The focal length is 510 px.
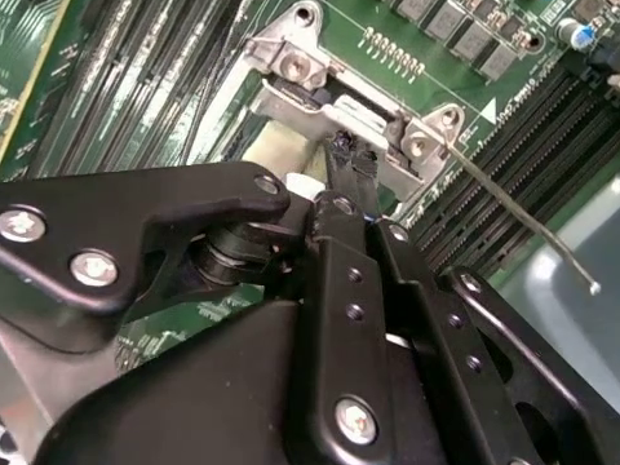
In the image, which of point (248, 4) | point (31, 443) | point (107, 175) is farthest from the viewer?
point (248, 4)

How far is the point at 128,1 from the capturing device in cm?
13.7

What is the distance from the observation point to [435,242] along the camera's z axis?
0.608ft

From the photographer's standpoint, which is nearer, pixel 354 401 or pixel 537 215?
pixel 354 401

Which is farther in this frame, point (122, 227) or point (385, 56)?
point (385, 56)

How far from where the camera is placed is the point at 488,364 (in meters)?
0.089

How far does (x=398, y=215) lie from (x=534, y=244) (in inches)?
2.10

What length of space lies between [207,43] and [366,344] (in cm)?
10.5

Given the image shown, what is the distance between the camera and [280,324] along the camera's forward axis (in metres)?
0.085

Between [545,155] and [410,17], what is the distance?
0.224 ft

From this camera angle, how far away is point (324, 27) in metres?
0.145

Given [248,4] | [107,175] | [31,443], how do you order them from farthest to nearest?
[248,4], [107,175], [31,443]

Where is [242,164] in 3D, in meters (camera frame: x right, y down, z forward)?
(-0.016, -0.016, 0.116)

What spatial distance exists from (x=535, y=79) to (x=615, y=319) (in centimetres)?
7.8

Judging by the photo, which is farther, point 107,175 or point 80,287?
point 107,175

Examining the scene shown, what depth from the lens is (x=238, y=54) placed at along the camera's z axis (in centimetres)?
14.7

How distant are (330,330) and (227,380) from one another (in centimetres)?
1.7

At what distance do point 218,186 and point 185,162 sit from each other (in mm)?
66

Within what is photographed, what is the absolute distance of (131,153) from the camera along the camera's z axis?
6.37 inches

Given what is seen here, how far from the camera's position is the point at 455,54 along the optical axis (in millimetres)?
150

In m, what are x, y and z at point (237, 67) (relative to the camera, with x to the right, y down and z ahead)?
(-0.022, -0.049, 0.149)

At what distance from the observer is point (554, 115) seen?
0.162m

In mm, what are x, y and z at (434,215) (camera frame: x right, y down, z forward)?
(43, -6, 179)
